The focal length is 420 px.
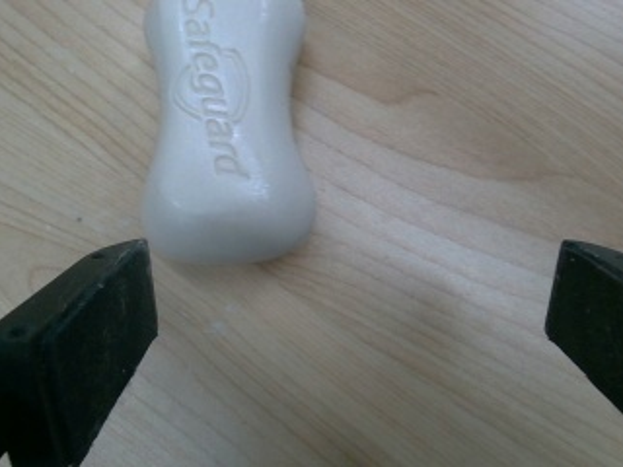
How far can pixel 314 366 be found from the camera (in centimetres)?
13.4

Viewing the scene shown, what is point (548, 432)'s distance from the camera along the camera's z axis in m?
0.128

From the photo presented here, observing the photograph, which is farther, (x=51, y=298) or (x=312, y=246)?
(x=312, y=246)

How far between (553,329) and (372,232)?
2.53 inches

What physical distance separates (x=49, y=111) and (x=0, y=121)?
0.059ft

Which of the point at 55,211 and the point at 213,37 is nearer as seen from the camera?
the point at 213,37

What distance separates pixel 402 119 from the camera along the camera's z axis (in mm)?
146

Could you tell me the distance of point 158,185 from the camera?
0.383 ft

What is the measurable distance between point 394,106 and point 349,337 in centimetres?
8.0

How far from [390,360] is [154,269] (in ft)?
0.271

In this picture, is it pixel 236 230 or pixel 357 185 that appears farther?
pixel 357 185

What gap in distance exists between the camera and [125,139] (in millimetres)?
150

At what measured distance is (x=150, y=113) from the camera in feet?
0.494

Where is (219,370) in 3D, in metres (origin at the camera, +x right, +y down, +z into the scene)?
(-0.030, 0.044, 0.136)

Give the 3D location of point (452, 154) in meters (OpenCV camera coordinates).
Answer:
(0.048, -0.027, 0.143)

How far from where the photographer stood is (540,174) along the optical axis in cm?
14.1

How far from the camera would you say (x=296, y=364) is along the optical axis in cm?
13.5

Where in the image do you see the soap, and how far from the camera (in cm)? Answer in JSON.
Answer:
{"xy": [226, 137], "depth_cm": 11.5}
